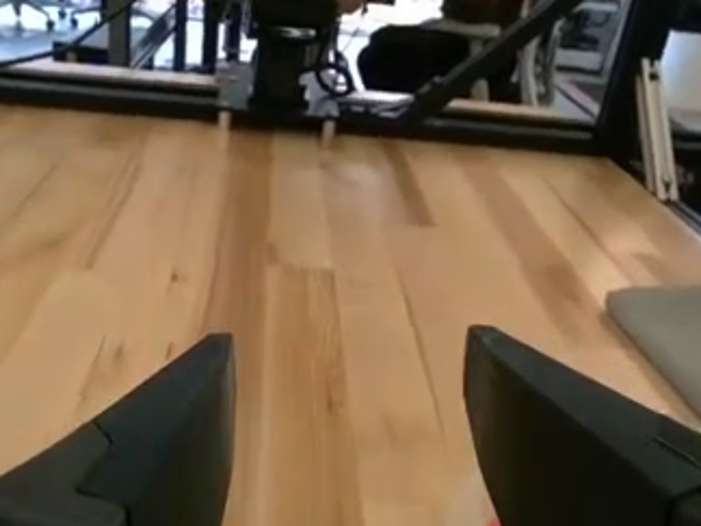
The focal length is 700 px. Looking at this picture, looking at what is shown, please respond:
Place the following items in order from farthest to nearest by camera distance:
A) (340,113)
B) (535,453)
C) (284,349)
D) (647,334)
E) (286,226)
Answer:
1. (340,113)
2. (286,226)
3. (647,334)
4. (284,349)
5. (535,453)

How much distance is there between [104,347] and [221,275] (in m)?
0.107

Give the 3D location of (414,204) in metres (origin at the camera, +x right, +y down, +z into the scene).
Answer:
(0.054, -0.051, 0.615)

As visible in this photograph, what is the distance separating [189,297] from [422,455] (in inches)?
6.89

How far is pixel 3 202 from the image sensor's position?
504 mm

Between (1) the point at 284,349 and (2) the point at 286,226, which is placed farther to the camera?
(2) the point at 286,226

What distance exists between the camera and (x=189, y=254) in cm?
47.7

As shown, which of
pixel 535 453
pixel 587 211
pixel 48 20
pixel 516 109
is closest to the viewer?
pixel 535 453

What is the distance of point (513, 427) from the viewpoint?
90 mm

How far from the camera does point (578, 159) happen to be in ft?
2.616

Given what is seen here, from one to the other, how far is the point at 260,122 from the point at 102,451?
0.703 m

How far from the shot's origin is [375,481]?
0.320 m

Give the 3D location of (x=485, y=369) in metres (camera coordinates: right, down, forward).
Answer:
(0.018, 0.015, 0.099)

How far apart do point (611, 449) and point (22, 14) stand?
4.936 metres

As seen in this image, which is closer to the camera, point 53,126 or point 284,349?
point 284,349

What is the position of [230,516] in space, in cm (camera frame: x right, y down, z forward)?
(-5.0, 10.4, 28.8)

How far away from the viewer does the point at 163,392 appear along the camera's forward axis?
81mm

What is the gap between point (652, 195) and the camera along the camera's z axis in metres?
0.727

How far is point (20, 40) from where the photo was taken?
151.32 inches

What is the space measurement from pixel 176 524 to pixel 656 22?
2.667 ft

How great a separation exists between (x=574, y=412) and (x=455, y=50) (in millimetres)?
2355

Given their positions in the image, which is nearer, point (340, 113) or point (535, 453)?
point (535, 453)

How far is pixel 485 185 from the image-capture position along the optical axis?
0.686 m
